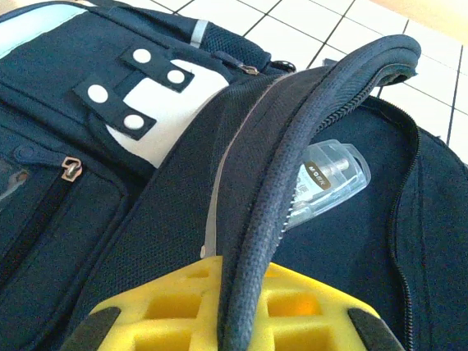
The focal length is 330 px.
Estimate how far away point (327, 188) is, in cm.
23.6
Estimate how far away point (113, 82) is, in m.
0.252
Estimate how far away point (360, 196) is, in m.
0.244
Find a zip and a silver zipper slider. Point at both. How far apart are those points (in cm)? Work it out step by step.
Zip: pixel (25, 154), depth: about 20.5 cm
Silver zipper slider: pixel (71, 166), depth: about 20.8 cm
Difference across the image: about 2.9 cm
Depth difference = 20.8 - 20.5 = 0.3 cm
Total distance = sqrt(difference across the image^2 + depth difference^2) = sqrt(2.9^2 + 0.3^2) = 2.9 cm
